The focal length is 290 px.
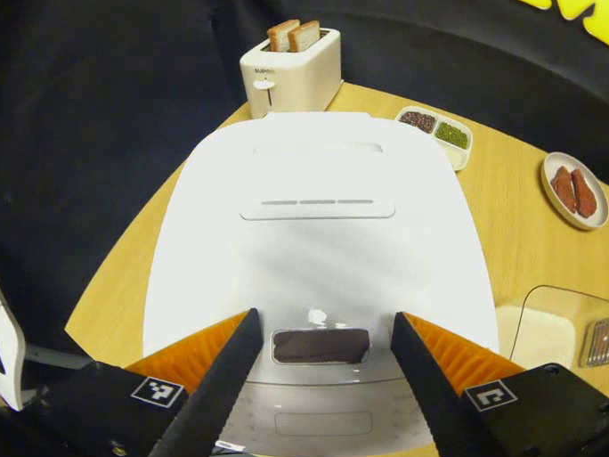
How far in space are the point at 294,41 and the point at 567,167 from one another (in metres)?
0.60

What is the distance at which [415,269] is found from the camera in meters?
0.16

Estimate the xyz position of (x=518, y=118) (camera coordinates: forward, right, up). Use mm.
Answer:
(485, 504, 294)

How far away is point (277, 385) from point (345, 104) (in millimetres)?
542

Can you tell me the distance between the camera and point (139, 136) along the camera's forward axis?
2.049 ft

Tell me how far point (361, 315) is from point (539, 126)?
704 mm

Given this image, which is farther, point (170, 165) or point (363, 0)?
point (170, 165)

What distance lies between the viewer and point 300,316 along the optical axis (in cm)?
15.6

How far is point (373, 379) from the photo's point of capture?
136mm

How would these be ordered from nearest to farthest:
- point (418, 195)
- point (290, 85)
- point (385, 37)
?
point (418, 195) → point (290, 85) → point (385, 37)

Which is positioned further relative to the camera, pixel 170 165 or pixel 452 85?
pixel 170 165

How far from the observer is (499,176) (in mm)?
405

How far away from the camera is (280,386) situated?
138mm

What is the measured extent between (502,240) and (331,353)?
344 millimetres

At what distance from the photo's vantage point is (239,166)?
21.3 cm

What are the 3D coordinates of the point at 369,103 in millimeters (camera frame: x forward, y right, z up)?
(513, 126, 286)

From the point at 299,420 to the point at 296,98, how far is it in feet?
1.41

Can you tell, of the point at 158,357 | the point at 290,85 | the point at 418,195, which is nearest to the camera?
the point at 158,357

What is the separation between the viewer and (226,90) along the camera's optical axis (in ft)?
2.34

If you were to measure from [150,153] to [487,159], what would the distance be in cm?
81.5

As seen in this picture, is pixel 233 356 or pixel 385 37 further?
pixel 385 37

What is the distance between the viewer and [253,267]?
0.563 ft

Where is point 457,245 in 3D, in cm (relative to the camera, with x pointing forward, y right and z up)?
(16.8, 10.0, -1.4)
